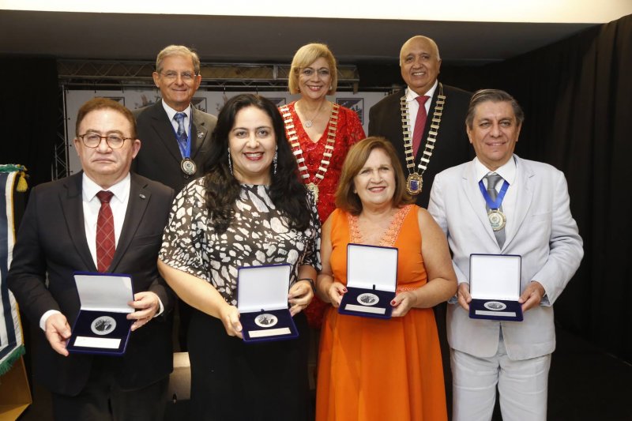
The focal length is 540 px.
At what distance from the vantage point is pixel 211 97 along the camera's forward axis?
6730 millimetres

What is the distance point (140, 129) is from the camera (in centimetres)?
299

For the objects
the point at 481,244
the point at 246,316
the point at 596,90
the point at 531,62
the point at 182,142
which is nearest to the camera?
the point at 246,316

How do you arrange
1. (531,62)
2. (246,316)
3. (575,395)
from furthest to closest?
(531,62) > (575,395) > (246,316)

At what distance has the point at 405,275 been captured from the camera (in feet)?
7.20

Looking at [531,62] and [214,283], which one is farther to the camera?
[531,62]

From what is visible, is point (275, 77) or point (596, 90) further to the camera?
point (275, 77)

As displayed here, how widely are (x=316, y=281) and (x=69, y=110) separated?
5.47 meters

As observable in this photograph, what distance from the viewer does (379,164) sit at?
2219 mm

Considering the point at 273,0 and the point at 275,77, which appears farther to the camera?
the point at 275,77

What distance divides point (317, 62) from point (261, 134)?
1.18 metres

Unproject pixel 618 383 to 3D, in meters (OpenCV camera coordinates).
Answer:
(2.24, 1.28, 4.00)

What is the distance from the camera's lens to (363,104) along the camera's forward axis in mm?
7055

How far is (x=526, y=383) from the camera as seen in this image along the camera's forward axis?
7.26 ft

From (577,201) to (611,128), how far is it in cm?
78

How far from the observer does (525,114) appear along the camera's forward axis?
20.6ft

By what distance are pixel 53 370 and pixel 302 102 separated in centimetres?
195

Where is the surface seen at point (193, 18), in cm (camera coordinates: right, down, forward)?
(-106, -167, 471)

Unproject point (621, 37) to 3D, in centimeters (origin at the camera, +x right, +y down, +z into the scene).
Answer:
(257, -146, 457)

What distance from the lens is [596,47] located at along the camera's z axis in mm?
4938

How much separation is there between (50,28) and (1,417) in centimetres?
358

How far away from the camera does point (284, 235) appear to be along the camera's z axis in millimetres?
2031

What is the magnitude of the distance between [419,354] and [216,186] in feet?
3.46
